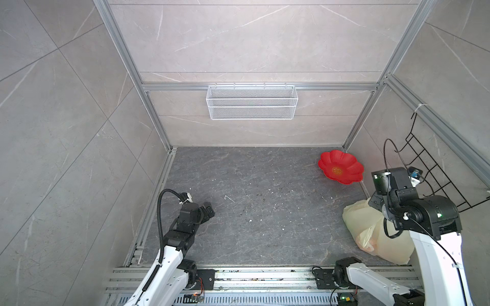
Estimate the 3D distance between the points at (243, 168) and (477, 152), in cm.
91.1
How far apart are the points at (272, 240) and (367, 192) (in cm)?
64.0
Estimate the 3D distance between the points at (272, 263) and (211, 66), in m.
0.926
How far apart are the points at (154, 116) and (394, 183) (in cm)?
110.9
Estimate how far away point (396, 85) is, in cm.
82.2
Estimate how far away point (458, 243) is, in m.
0.351
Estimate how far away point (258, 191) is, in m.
1.018
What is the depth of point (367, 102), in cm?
100.5
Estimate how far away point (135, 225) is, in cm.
90.8
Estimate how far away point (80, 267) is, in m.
0.631
